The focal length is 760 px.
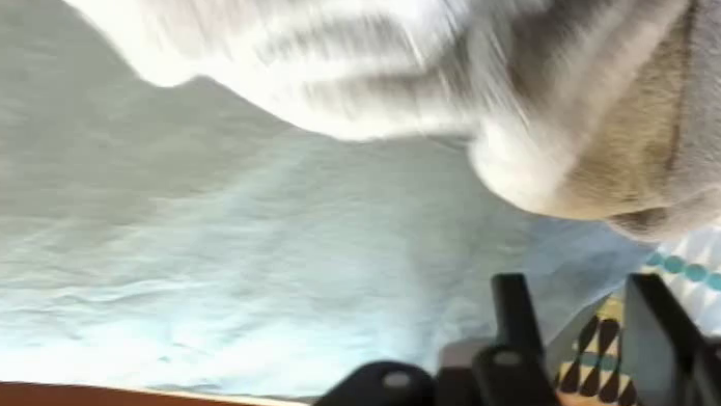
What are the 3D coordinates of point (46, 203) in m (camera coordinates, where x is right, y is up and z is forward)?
(-0.183, 0.000, 0.471)

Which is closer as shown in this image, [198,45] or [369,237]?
[198,45]

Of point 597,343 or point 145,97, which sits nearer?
point 145,97

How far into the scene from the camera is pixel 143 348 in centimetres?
56.2

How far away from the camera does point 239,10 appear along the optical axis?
0.340 metres

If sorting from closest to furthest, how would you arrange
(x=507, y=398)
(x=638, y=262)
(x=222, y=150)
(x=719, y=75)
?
(x=507, y=398), (x=719, y=75), (x=222, y=150), (x=638, y=262)

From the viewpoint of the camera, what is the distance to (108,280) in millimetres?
511

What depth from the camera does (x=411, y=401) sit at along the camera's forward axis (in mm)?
115

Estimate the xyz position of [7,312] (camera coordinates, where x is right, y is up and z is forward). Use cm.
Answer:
(-22.5, -7.1, 51.5)

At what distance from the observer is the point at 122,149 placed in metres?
0.458

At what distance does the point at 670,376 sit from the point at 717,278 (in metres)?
0.535

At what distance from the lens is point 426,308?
1.808 feet

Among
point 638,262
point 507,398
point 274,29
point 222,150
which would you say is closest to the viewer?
point 507,398

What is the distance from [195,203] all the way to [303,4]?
0.186m

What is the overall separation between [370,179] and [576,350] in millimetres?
263

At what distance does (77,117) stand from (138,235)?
8.5 centimetres

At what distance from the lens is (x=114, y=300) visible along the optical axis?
523mm

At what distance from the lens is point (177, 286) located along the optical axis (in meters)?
0.523

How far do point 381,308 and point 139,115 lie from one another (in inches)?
8.38

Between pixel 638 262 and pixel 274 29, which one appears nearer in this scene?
pixel 274 29

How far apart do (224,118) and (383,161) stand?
0.096 metres

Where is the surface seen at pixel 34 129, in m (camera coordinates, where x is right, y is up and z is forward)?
(-0.179, 0.040, 0.446)

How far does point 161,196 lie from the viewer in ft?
1.575
